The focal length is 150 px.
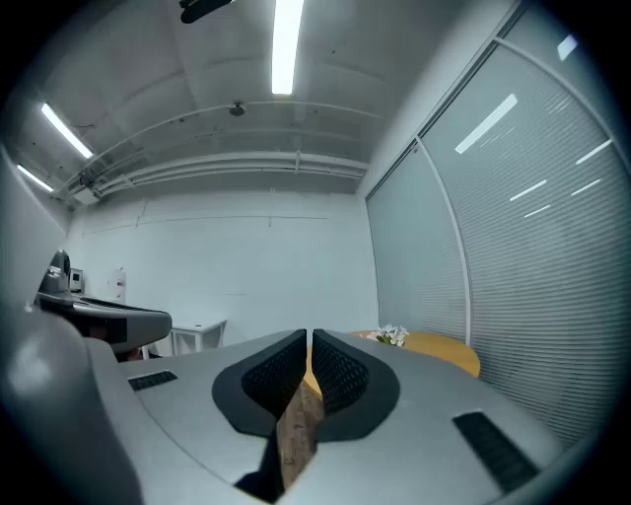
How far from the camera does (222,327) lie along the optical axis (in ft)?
4.936

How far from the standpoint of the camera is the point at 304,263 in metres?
1.904

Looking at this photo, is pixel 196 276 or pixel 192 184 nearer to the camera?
pixel 196 276

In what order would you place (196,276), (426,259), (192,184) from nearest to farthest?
1. (426,259)
2. (196,276)
3. (192,184)

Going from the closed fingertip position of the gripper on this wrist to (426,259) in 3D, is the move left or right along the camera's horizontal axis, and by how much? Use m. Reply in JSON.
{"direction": "right", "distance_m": 0.909}

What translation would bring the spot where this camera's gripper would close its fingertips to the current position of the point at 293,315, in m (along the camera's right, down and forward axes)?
(-0.284, 0.683, 1.622)

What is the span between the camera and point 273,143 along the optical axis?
2.005 meters

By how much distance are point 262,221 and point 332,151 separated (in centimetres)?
159.3

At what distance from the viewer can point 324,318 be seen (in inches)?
70.12

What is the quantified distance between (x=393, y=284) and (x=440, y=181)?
1.053 meters

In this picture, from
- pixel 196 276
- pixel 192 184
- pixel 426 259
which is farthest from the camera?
pixel 192 184

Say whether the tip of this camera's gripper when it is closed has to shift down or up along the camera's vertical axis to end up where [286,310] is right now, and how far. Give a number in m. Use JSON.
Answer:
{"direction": "down", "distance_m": 0.621}

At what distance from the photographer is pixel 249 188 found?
203.1 centimetres

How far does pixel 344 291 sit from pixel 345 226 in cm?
93.4

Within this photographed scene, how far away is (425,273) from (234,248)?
211.3 centimetres

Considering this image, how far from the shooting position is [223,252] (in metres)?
1.743

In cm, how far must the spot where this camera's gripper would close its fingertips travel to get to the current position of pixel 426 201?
140.2

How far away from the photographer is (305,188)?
7.192ft

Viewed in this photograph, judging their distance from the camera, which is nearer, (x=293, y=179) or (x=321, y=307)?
(x=321, y=307)

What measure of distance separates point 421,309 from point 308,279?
1284mm

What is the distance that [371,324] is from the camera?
176.9 cm

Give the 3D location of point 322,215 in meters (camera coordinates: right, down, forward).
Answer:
(0.083, -0.574, 2.128)

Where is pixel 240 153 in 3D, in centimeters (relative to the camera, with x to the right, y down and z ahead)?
(-94.7, -124.7, 150.1)

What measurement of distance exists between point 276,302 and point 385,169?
2045mm

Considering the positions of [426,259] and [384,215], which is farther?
[384,215]

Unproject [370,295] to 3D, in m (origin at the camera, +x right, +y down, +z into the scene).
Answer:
(0.692, 0.531, 1.849)

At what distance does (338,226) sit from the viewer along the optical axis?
2127 millimetres
